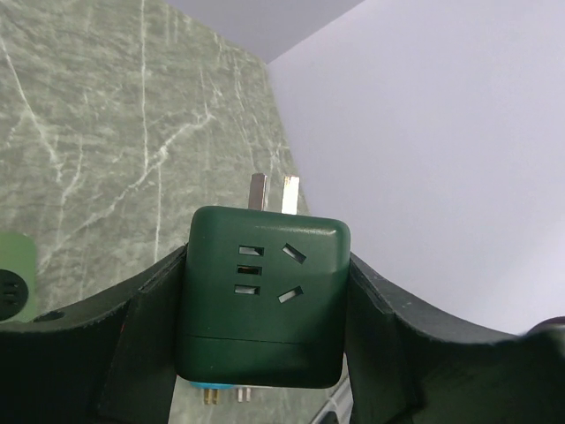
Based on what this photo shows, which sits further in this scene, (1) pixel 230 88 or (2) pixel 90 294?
(1) pixel 230 88

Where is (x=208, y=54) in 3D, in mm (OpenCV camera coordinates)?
(-130, -286, 616)

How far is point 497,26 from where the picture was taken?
0.59m

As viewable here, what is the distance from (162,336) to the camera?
0.345ft

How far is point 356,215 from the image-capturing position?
2.389 feet

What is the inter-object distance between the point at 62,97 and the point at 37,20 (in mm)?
87

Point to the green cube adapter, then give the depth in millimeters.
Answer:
[260, 327], 109 millimeters

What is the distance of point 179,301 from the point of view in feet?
0.39

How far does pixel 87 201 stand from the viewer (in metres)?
0.34

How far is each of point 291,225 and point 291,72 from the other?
0.76 meters

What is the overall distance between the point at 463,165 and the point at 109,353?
2.202 ft

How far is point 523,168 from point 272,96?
1.683ft

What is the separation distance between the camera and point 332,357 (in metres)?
0.11

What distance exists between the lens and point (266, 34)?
28.39 inches

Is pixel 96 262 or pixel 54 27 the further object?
pixel 54 27

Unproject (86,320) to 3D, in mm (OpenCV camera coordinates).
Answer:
(-40, 22, 70)

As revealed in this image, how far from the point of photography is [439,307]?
0.65 metres

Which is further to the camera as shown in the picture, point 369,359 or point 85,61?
point 85,61
